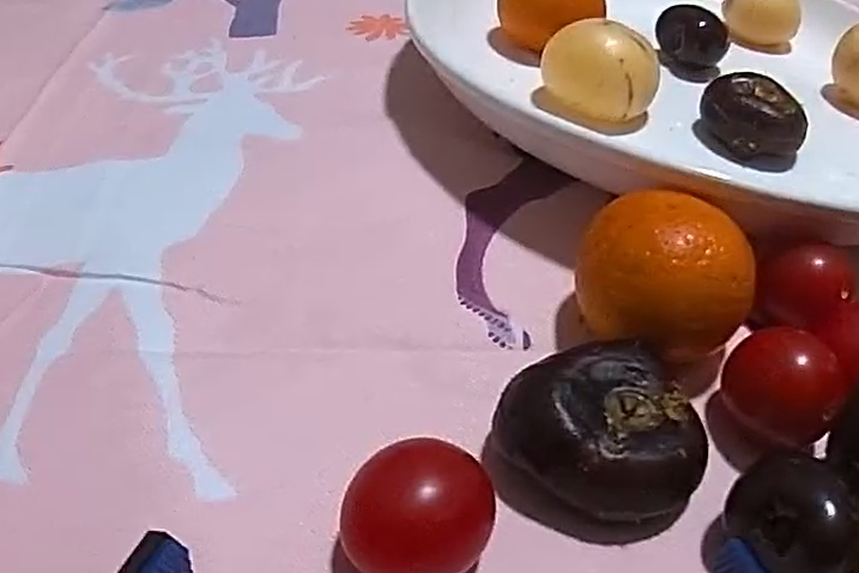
Between the red fruit located at (417, 507) and the orange fruit located at (664, 269), what's closest to the camera?
the red fruit
Does the dark brown fruit located at (597, 426) fit in 0.086 m of space side to side? Write 1 for yes and 0 for no.
1
The dark brown fruit located at (597, 426) is how far from the camera? Answer in meters.
around 0.151 m
